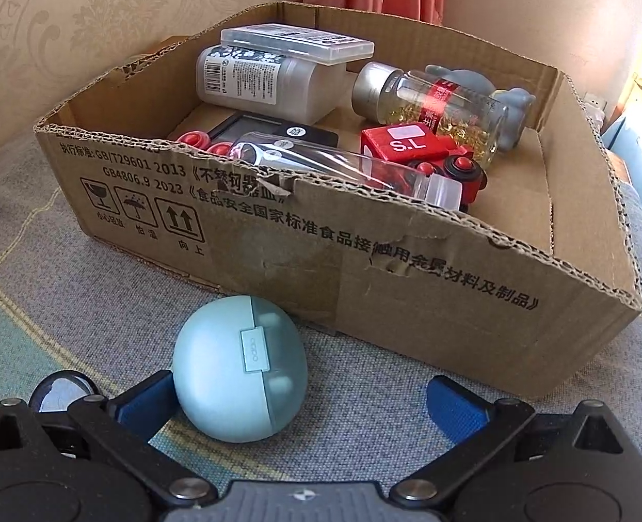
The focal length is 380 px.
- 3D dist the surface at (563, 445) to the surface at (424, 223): 65 millimetres.
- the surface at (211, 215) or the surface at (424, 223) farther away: The surface at (211, 215).
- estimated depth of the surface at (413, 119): 212 millimetres.
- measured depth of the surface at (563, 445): 61 millimetres.
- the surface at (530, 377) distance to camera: 128 millimetres.
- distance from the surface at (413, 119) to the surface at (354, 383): 153 millimetres.
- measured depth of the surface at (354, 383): 151 millimetres.
